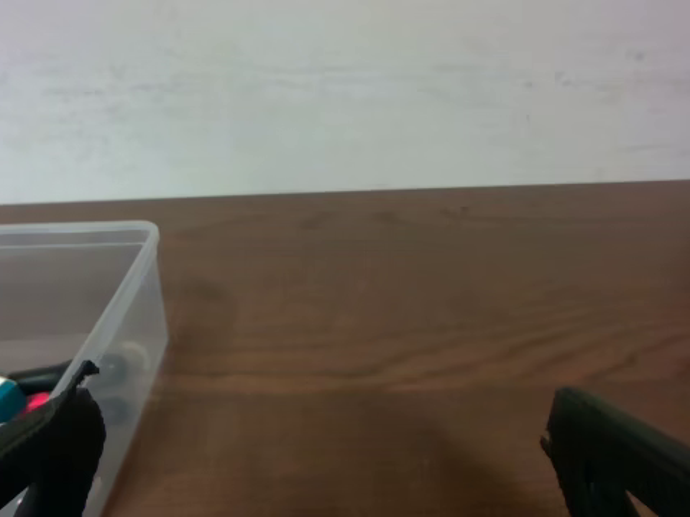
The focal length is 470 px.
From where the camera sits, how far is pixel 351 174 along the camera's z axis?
2.001 ft

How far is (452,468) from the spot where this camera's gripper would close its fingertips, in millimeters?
211

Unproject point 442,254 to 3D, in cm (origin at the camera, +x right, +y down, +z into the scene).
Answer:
(9.8, -0.4, 48.1)

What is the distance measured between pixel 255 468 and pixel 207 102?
0.43 metres

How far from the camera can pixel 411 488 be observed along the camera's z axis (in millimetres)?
263

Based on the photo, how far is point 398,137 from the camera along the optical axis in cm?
58.8

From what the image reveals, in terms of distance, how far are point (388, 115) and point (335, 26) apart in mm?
120

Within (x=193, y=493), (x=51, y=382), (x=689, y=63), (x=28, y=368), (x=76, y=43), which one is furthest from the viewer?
(x=689, y=63)

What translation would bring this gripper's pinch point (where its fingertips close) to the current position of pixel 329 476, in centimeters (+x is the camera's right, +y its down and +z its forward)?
(-0.4, 9.1, 17.4)

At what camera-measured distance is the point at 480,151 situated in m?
0.61

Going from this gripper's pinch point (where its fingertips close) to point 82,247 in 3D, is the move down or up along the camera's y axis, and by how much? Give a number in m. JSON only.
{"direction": "up", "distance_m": 0.042}

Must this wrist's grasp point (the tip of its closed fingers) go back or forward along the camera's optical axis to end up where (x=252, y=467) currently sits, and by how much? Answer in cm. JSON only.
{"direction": "forward", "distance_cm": 17.8}

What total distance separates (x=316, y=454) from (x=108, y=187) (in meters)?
0.47

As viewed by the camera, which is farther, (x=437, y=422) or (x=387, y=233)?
(x=387, y=233)

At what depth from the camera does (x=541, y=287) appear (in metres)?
0.43

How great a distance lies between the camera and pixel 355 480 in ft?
0.88

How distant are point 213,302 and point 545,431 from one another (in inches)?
10.92

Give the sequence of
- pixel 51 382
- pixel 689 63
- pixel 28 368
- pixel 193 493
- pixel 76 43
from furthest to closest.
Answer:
pixel 689 63
pixel 76 43
pixel 28 368
pixel 51 382
pixel 193 493

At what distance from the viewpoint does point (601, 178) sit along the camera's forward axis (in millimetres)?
643

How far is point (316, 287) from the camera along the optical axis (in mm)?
430

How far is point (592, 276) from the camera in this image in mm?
447

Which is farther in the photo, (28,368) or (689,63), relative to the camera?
(689,63)

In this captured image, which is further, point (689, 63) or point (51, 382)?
point (689, 63)

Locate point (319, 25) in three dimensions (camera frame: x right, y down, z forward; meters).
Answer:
(-0.028, -0.258, 0.510)

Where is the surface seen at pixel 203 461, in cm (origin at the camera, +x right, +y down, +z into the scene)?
(-8.5, 12.2, 27.6)

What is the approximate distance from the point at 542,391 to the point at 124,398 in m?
0.27

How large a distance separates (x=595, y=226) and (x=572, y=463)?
20.26 inches
